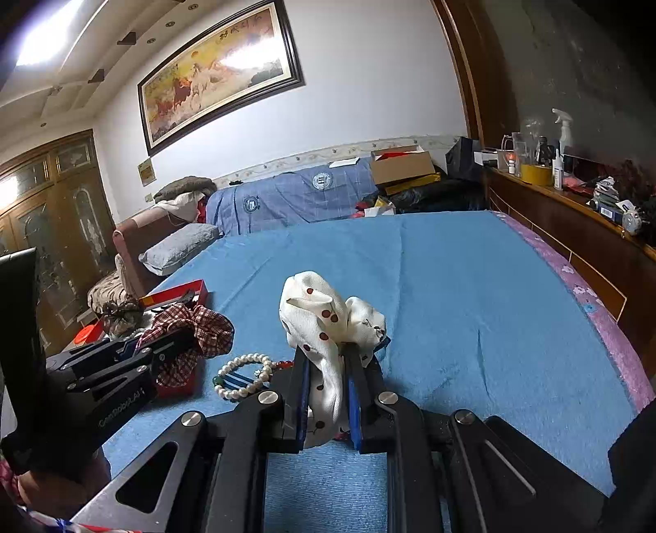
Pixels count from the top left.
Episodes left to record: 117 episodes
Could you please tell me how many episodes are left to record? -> There are 117 episodes left to record.
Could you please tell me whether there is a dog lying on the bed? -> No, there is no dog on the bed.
distance camera pixel x=536, y=245
I need it in m. Use a full sentence. -> The photo places pixel x=536, y=245 at a depth of 0.348 m.
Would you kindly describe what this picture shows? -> A black gripper holds a cream spotted scrunchie above a blue-covered surface, with a pearl-like beaded band and a checked scrunchie nearby and a framed picture on the wall behind.
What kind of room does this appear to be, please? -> A bedroom
what depth is the cream cherry-print fabric scrunchie seen at x=324, y=324 at
I need it in m. Use a full sentence. -> The range from the camera to the cream cherry-print fabric scrunchie seen at x=324, y=324 is 0.112 m.
